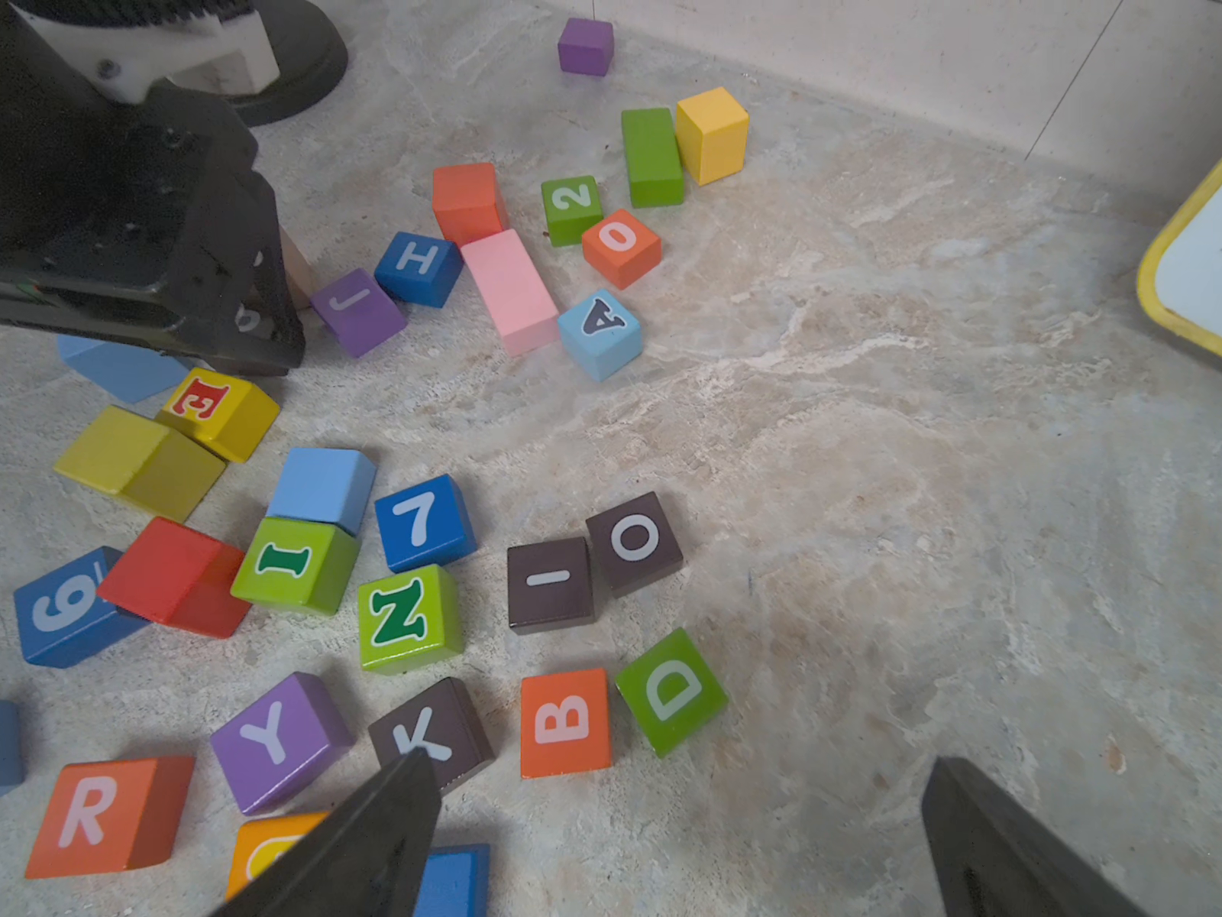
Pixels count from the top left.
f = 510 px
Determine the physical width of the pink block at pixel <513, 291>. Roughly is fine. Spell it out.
three centimetres
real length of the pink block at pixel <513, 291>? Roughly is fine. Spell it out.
six centimetres
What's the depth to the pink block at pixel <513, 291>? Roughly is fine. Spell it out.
twenty-five centimetres
